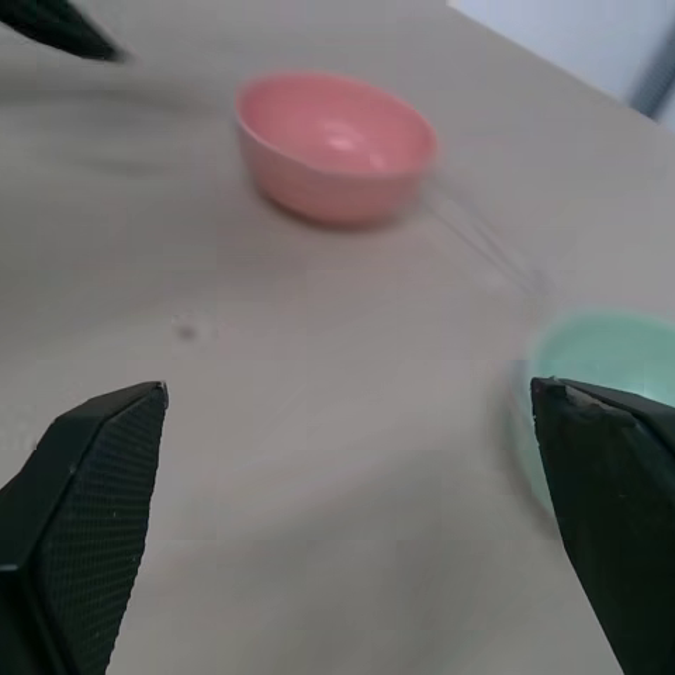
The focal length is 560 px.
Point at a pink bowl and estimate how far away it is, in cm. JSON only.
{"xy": [336, 148], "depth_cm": 39.3}
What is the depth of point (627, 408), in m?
0.076
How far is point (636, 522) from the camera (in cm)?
6.9
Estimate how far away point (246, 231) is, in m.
0.338
